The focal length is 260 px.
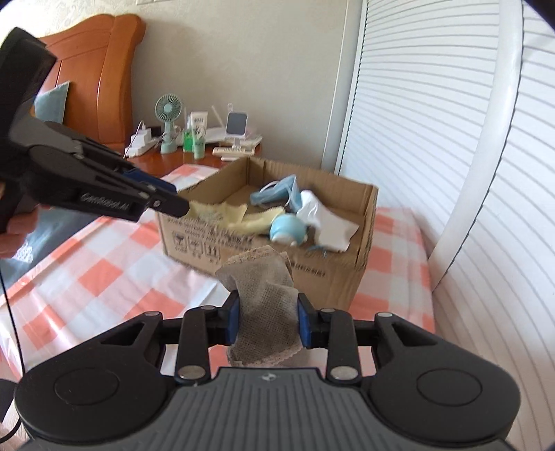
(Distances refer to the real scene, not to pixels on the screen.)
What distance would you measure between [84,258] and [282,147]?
91.5 cm

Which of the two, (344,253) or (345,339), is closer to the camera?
(345,339)

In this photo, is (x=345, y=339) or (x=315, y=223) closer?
(x=345, y=339)

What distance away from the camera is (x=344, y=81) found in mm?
862

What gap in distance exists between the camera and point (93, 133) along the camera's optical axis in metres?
0.75

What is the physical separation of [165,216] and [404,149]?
547 millimetres

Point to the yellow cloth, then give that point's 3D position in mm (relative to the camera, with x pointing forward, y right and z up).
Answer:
(222, 213), at (395, -74, 37)

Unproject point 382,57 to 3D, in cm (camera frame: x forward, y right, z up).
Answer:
(59.1, 34.3, 54.7)

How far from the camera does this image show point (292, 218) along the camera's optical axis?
325 mm

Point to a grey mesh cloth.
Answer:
[263,298]

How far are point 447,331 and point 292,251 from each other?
0.996 ft

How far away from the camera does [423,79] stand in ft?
1.38

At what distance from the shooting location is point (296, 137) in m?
1.03

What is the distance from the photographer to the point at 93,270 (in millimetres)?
302

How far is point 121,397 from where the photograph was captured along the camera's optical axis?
0.149 feet

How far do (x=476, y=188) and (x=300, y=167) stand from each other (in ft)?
0.99

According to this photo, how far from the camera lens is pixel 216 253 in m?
0.29

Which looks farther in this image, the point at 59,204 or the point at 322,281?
the point at 322,281

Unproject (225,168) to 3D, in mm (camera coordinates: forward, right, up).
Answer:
(423, -75, 117)
